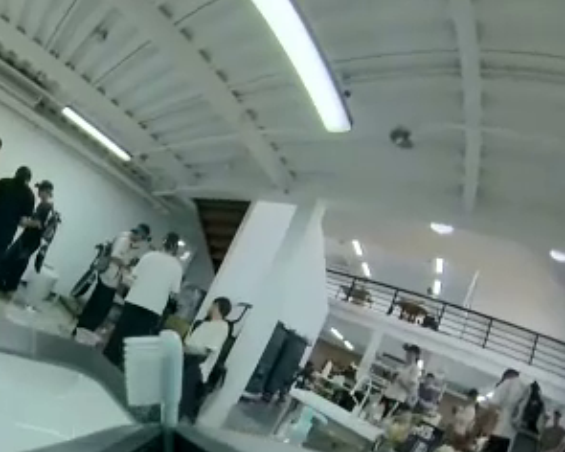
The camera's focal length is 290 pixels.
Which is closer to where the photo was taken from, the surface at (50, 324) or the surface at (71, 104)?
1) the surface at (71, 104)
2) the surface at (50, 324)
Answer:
2)
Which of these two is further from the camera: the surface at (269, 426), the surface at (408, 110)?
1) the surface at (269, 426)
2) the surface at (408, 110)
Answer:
1)
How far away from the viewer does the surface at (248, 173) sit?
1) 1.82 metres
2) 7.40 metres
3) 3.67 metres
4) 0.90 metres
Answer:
3)
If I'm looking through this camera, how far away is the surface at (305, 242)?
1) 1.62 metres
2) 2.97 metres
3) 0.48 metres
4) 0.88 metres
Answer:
2)
